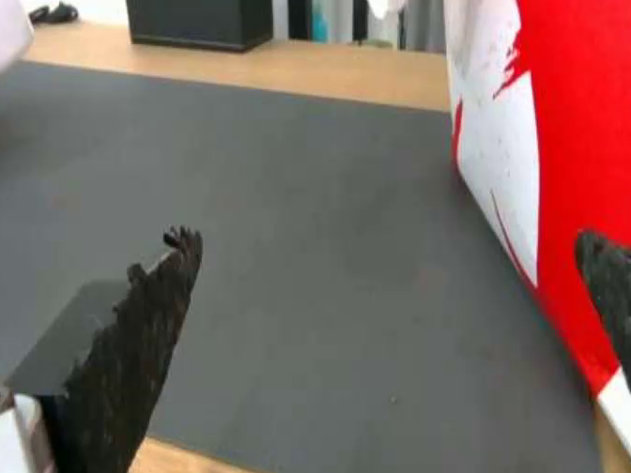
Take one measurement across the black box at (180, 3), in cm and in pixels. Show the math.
Physical size ≈ 22.8 cm
Edge pixels: (127, 2), (271, 6)
Size in the image = √((271 − 127)² + (6 − 2)²) = 144 px
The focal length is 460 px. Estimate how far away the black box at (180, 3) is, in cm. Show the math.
Depth = focal length × physical size / size in the image = 460 × 22.8 / 144 = 72.8 cm
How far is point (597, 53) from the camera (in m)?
0.154
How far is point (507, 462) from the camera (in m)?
0.199
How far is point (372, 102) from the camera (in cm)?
54.4
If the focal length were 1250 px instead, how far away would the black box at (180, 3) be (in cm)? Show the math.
Depth = focal length × physical size / size in the image = 1250 × 22.8 / 144 = 197.9 cm
